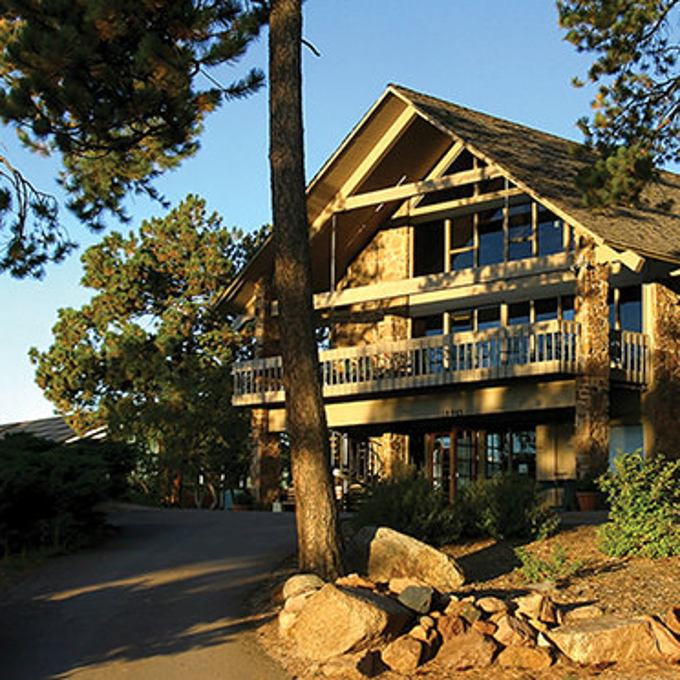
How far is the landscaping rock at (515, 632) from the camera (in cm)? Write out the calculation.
Opposite edges: (495, 633), (536, 633)
Actual size ≈ 34.8 cm
Apparent size = 536 − 495 = 41 px
Focal length ≈ 1180 px
Depth = focal length × actual size ÷ apparent size = 1180 × 34.8 ÷ 41 = 1001.6 cm
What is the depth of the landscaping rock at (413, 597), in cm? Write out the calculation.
Opposite edges: (397, 598), (435, 599)
Actual size ≈ 33.4 cm
Apparent size = √((435 − 397)² + (599 − 598)²) = 38 px
Depth = focal length × actual size ÷ apparent size = 1180 × 33.4 ÷ 38 = 1037.2 cm
